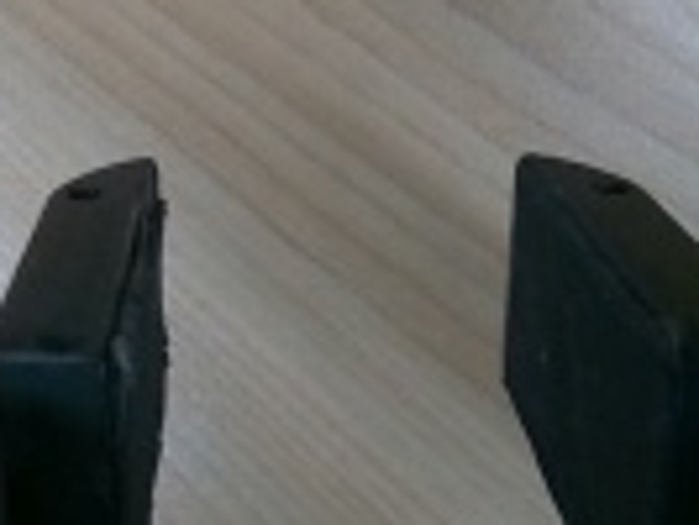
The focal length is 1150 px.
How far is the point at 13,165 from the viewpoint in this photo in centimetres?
17.3

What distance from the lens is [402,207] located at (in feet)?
0.584

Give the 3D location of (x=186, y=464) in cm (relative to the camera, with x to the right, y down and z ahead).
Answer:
(-2.5, 3.1, 17.7)

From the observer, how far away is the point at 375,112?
177 mm

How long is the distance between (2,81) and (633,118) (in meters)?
0.098

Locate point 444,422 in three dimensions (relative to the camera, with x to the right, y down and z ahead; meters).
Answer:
(0.014, 0.024, 0.180)

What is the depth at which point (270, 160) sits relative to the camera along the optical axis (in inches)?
6.93

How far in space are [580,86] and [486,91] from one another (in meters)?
0.015

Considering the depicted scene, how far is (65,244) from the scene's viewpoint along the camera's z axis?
0.087 m

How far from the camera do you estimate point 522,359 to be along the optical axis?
0.116 metres

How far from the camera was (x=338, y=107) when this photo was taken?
0.579ft

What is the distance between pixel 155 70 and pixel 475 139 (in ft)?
0.166

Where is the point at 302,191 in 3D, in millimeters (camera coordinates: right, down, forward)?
(-8, -11, 177)

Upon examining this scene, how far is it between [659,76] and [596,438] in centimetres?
10.4

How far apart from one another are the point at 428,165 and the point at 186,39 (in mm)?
42

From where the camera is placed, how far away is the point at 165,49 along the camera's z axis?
174mm

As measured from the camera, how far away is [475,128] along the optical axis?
0.585 feet

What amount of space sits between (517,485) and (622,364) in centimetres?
10.1
